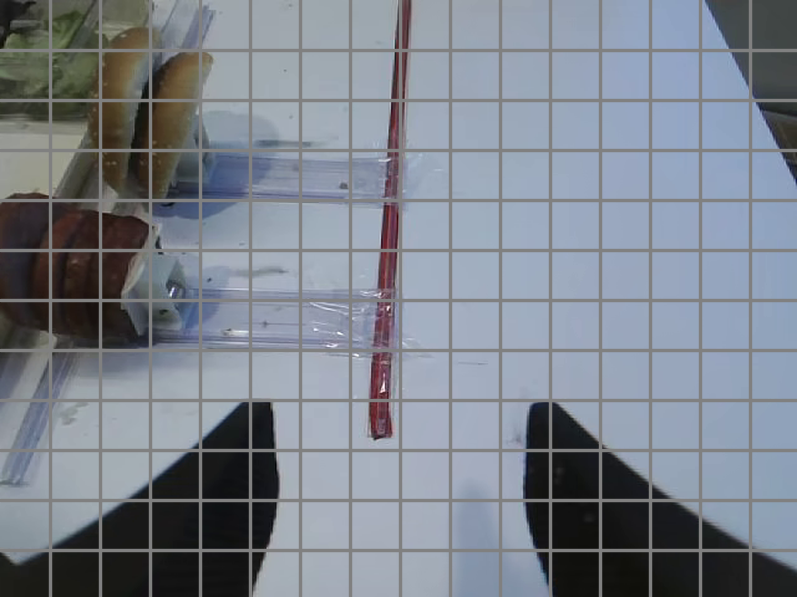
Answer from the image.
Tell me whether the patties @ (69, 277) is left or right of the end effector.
left
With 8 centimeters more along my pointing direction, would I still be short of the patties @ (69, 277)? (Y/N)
Y
